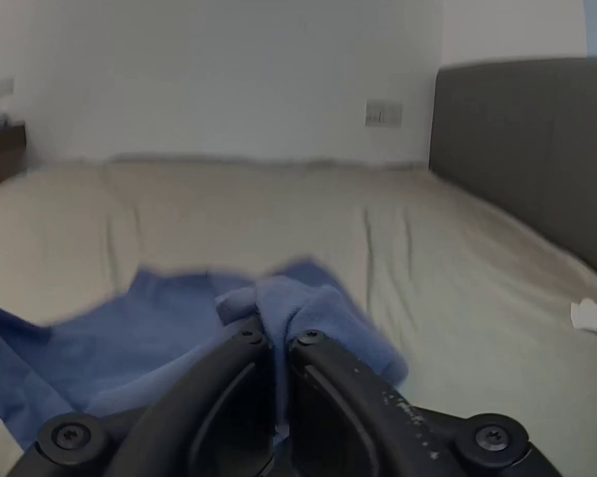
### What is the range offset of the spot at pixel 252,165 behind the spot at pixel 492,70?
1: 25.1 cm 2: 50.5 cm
2

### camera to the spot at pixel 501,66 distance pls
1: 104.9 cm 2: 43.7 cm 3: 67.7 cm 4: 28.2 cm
3

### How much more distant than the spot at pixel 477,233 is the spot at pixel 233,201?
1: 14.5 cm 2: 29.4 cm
1

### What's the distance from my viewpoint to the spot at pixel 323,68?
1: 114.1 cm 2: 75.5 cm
1

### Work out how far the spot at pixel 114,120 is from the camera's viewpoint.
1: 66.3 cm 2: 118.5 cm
2

